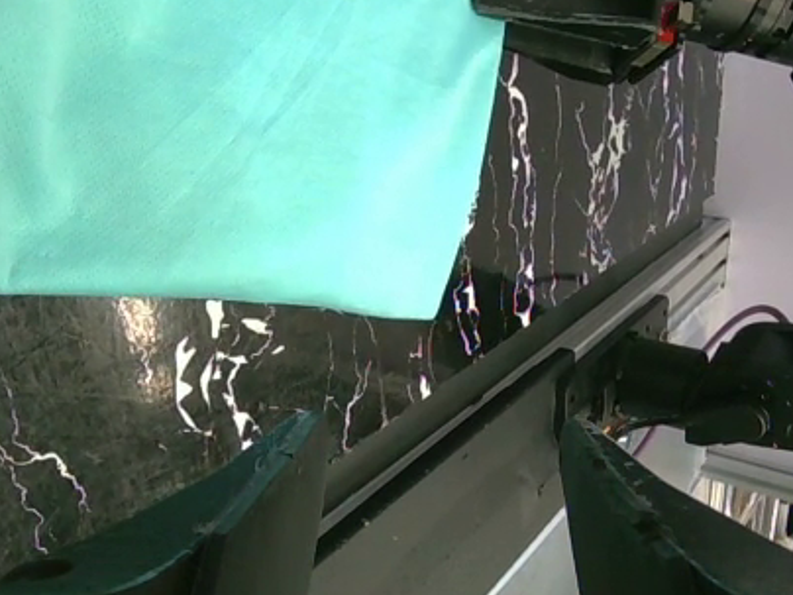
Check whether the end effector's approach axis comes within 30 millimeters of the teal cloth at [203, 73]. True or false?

false

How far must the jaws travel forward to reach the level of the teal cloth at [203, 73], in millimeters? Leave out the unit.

122

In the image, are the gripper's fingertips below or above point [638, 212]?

below

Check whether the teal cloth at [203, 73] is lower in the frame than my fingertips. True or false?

false

